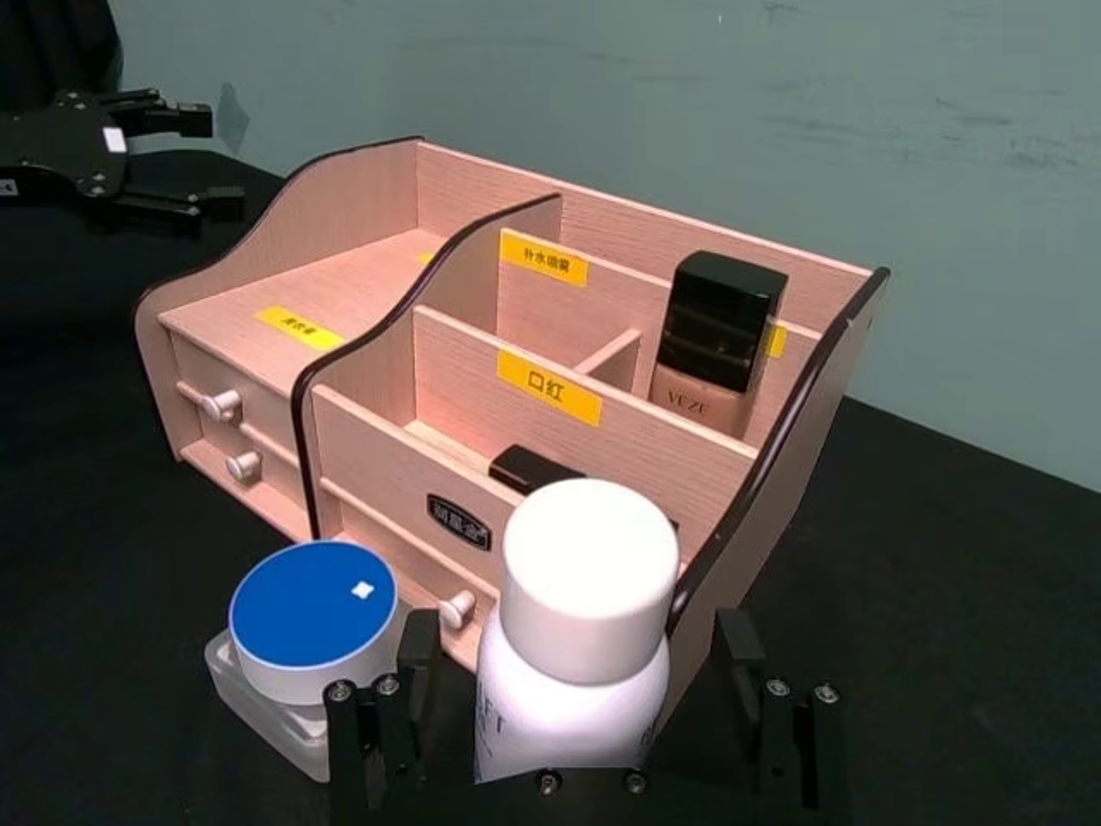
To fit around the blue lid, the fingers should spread 5.3 centimeters.
